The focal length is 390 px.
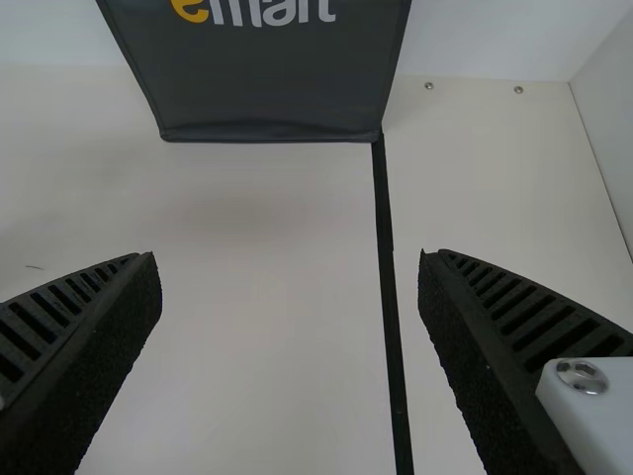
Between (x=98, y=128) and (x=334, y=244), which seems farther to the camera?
(x=98, y=128)

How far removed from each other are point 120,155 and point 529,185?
0.548 metres

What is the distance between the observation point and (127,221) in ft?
1.550

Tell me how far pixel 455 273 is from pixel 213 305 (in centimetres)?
37.0

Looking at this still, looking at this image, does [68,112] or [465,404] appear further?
[68,112]

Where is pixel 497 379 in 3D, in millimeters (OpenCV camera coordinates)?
(32, 25, 69)

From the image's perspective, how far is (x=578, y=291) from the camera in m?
0.458

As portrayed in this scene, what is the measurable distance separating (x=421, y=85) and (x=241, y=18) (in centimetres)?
32.9

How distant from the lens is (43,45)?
21.50 inches

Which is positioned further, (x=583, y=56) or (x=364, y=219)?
(x=583, y=56)

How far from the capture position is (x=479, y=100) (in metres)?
0.580

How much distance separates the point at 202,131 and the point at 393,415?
0.411m

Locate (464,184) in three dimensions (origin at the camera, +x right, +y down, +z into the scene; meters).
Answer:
(0.195, -0.070, 0.514)

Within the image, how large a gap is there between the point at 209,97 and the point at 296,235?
7.52 inches

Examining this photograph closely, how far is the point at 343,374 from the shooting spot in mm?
407

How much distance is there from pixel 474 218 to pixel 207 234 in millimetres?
334

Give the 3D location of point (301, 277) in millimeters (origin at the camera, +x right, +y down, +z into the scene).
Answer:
(-18, 47, 450)

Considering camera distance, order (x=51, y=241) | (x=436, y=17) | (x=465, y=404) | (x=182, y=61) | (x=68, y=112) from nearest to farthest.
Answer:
(x=465, y=404), (x=182, y=61), (x=51, y=241), (x=436, y=17), (x=68, y=112)

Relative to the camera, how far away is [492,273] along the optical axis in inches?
3.81

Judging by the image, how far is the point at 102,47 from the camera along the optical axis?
54.8 centimetres

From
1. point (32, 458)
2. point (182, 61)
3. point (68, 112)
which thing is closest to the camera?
point (32, 458)

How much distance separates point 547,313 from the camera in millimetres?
81

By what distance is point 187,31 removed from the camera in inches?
14.56
